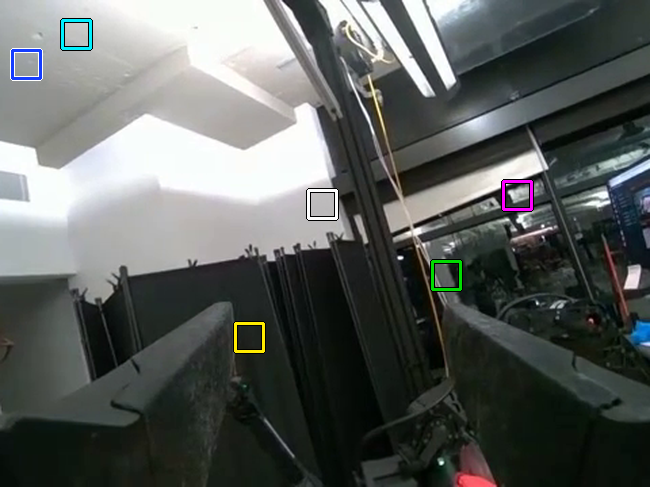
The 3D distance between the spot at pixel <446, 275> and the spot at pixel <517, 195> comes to 0.8 meters.
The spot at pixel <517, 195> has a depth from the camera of 3.4 meters.
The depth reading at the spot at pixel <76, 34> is 2.4 meters.
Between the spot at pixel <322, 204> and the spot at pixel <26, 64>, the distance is 2.2 meters.
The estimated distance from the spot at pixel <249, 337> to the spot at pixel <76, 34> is 2.0 meters.
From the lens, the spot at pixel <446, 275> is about 3.6 meters away.
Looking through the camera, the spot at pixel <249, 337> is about 2.5 meters away.
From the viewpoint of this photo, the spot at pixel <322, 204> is 3.5 meters away.
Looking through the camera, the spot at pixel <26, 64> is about 2.5 meters away.
